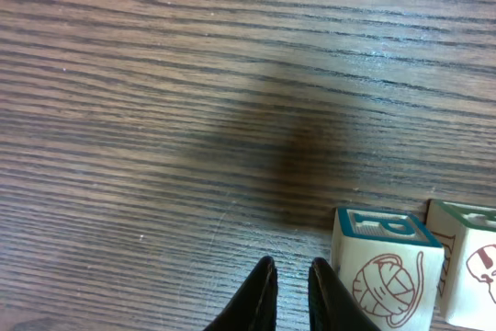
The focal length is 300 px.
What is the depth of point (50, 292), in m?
0.132
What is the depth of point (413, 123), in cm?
10.7
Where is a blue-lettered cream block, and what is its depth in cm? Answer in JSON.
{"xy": [387, 251], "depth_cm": 8.4}
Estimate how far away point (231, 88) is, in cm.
11.1
